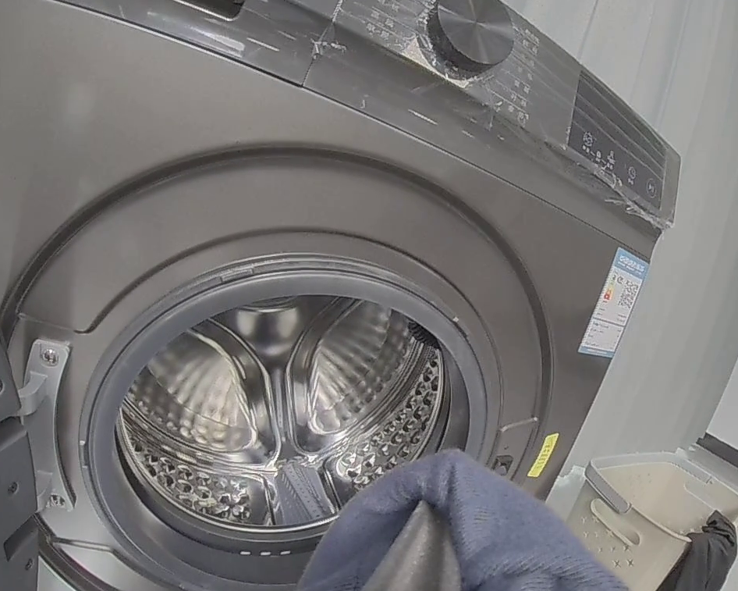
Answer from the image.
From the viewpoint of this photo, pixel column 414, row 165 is 25.0 cm away.
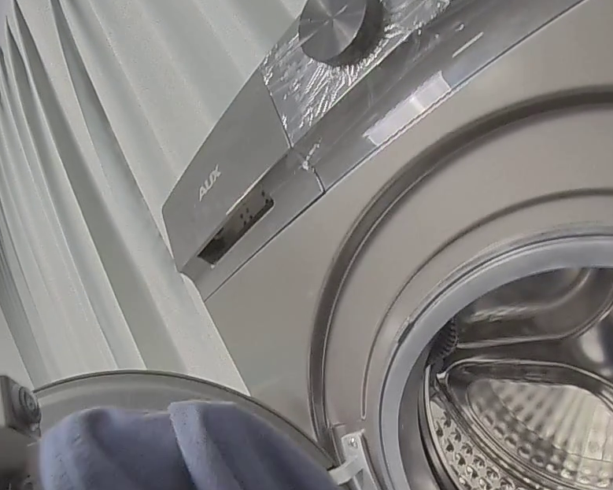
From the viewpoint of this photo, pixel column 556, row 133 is 21.2 cm away.
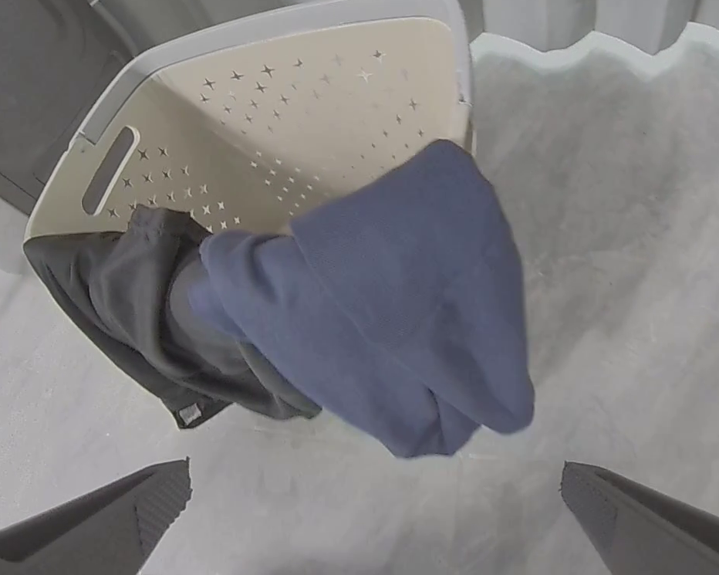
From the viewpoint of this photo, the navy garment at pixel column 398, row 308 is 16.7 cm away.
